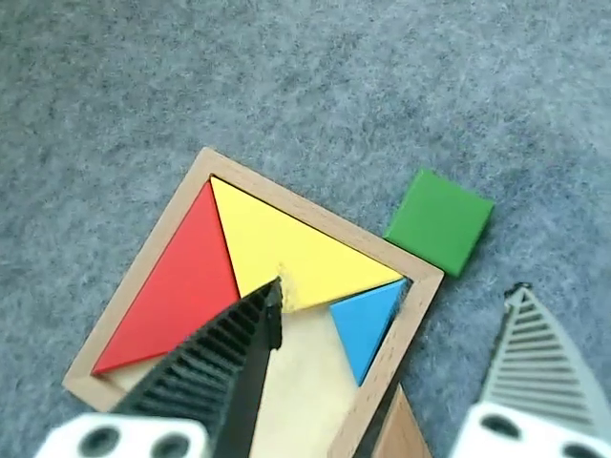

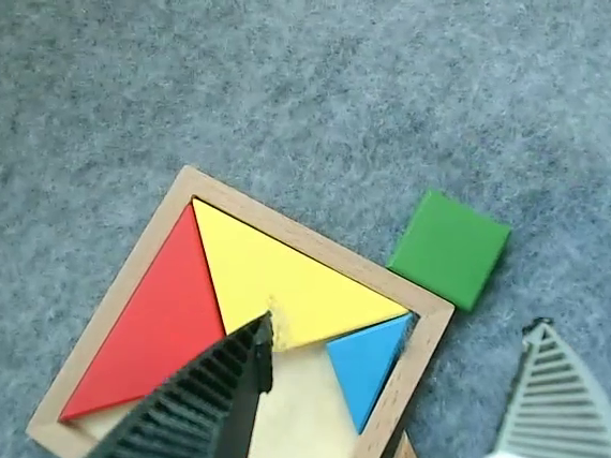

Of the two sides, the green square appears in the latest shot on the right.
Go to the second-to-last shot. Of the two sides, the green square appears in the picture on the right.
